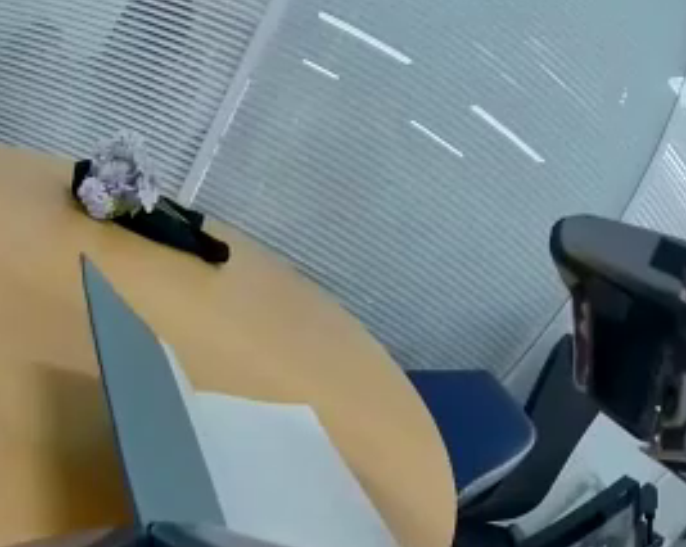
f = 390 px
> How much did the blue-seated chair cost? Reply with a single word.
Unknown
> How far is the page near (289, 473) from me, looking through this camera in inches?
about 11.2 in
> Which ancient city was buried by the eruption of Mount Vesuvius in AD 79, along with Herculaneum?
Pompeii
> how far between the page near (289, 473) and the point at (366, 324)
Give it in inches.
about 35.4 in
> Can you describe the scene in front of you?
I see a light wooden table with a rounded edge, holding an open grey folder-like object with a white inside and a small bunch of pale purple flowers in black wrapping. A chair with a dark blue seat is beside the table. Behind it are glass panels with blinds and reflections of ceiling lights.
> Nearer to camera: the point at (3, 258), or the point at (366, 324)?
the point at (3, 258)
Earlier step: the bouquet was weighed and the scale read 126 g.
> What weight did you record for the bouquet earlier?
The bouquet weighed 126 g.
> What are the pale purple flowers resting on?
The flowers are resting on the wooden table.
> Estimate the distance that separates the point at (373, 3) and the point at (476, 342). Give it in inches.
about 37.2 in
